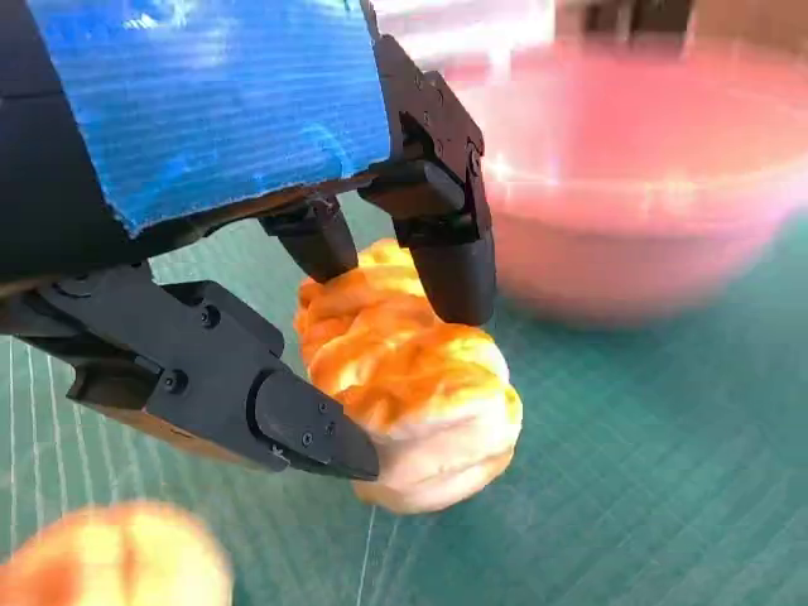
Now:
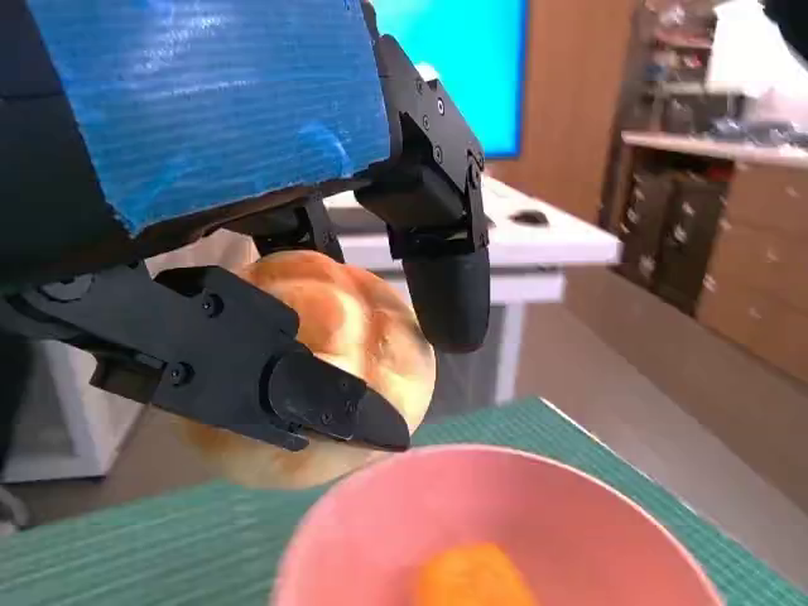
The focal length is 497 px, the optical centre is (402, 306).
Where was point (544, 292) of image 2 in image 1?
[534, 34]
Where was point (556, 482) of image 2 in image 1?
[622, 85]
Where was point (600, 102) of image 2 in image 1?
out of view
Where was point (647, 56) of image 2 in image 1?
out of view
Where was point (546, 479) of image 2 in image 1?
[612, 84]
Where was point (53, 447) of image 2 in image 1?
hidden
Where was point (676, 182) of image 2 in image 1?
out of view
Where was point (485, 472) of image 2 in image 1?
[552, 92]
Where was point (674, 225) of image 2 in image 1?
out of view
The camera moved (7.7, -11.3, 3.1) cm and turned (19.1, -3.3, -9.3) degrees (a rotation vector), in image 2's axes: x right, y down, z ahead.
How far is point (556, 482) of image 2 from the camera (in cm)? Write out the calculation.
Match in image 1: (622, 85)
Lens distortion: small
With the camera's turn undone = (622, 85) rotated by (-19.1, 3.3, 9.3) degrees = (658, 297)
Parallax in y = 297 - 482 = -185 px
Pixels from centre = 297 - 306 = -9 px
Depth = (focal length * move down - pixels from centre * move ahead) / parallax = (497 * (-11.3) - (-9) * 3.1) / (-185) = (-5616.1 - (-27.9)) / (-185) = -5588.2 / (-185) = 30.2 cm
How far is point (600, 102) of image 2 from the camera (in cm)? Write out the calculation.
Match in image 1: out of view, so can't triangulate
Estimated depth ~ 281.0 cm
